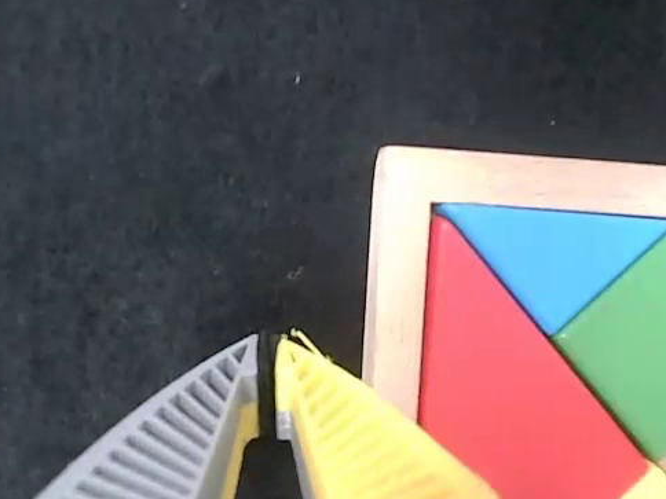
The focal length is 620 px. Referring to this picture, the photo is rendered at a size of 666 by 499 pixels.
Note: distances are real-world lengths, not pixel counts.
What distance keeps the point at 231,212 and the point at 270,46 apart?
0.108 ft

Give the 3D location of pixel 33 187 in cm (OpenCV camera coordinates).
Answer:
(-5.6, -1.2, 11.5)

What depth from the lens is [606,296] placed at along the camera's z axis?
128 millimetres

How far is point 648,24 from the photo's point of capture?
0.441 ft

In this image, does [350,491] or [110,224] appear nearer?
[350,491]

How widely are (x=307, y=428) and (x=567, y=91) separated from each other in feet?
0.283

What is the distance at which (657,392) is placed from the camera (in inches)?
5.02

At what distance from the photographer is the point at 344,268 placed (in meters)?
0.126

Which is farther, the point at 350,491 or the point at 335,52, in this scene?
the point at 335,52

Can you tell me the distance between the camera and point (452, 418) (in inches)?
4.73

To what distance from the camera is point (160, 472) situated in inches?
3.46

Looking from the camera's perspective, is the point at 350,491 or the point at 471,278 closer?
the point at 350,491

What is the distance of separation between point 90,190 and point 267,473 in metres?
0.065

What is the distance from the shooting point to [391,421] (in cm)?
10.2

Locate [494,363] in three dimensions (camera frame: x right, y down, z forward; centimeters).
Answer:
(3.1, 2.2, 12.2)

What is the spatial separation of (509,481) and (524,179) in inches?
2.31

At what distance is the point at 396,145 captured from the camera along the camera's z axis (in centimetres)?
12.6

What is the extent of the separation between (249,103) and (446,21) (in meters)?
0.043

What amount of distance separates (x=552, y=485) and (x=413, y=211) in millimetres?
59

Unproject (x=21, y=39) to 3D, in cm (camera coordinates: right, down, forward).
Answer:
(-5.7, -3.9, 11.4)

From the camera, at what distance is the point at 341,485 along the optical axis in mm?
88
